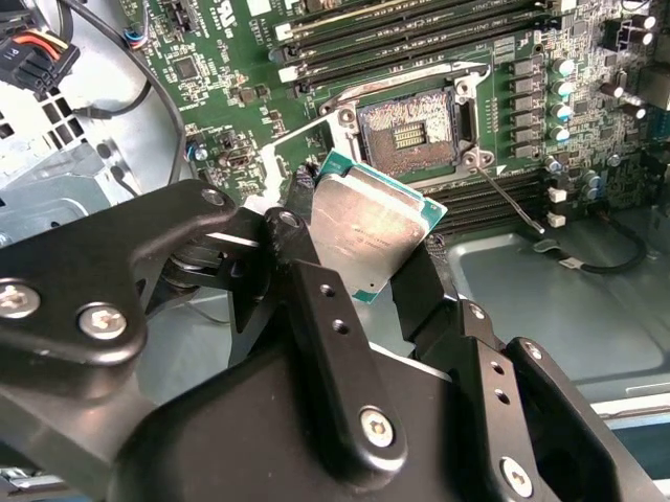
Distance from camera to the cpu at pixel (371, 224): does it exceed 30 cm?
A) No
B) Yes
A
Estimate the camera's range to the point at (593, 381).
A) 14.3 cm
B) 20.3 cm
B
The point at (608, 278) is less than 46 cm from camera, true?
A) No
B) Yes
B
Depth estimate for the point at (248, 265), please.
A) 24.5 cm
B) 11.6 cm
B
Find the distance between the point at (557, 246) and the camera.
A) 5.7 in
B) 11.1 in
B
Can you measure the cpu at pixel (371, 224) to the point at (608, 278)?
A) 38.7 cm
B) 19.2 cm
B
